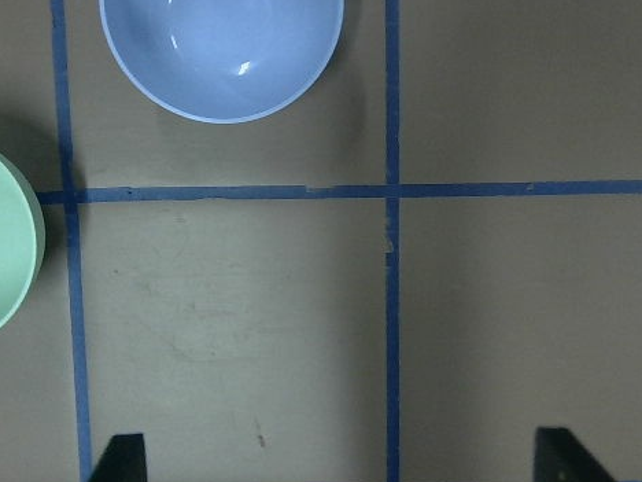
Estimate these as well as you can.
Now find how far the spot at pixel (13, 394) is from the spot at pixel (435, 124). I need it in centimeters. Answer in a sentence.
It comes to 38.4 centimeters.
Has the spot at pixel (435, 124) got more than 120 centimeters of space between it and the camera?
nope
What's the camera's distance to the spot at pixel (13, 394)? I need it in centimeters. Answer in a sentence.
That's 48.7 centimeters.
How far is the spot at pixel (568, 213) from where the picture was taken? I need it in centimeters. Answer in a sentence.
The depth is 48.9 centimeters.
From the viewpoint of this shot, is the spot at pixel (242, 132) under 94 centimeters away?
yep
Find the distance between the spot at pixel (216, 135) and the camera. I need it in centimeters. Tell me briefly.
Maybe 46.4 centimeters.
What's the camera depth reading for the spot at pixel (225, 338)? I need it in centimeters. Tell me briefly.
Close to 48.9 centimeters.
